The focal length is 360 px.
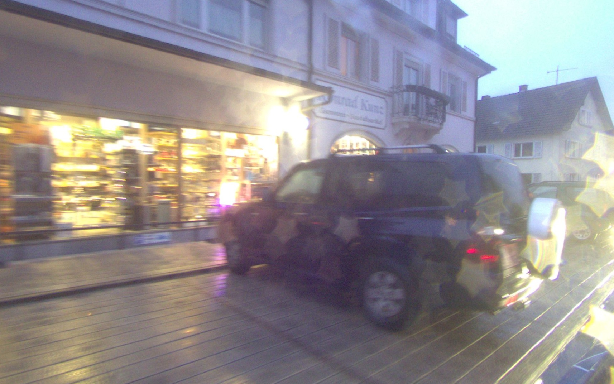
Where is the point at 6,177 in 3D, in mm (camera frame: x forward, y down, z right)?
(5978, -240, -5146)

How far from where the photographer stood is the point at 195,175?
9.23m

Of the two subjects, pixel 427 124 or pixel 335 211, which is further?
pixel 427 124

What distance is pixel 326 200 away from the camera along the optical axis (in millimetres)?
4370

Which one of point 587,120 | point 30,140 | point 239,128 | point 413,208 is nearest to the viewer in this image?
point 413,208

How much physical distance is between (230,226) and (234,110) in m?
3.65

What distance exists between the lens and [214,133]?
28.9 ft

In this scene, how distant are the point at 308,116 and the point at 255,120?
4.42ft

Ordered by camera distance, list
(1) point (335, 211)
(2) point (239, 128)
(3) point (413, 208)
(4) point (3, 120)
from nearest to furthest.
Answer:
(3) point (413, 208) → (1) point (335, 211) → (4) point (3, 120) → (2) point (239, 128)

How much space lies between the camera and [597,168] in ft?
101

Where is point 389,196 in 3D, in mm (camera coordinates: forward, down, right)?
(3691, 45, 850)

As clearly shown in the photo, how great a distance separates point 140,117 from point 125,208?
1.91 metres

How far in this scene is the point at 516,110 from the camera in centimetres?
3211

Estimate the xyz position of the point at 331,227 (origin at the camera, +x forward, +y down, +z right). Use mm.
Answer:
(4147, 398, 291)

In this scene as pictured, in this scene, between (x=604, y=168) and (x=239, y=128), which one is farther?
(x=604, y=168)

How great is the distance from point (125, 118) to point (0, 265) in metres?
3.13

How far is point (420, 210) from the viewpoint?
348cm

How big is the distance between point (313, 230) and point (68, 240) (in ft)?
15.2

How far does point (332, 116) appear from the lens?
35.8ft

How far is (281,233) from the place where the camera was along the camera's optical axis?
4962 millimetres

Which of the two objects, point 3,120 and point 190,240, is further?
point 190,240

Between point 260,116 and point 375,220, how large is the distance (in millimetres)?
6005

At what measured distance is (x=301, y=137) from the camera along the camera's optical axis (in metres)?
9.27
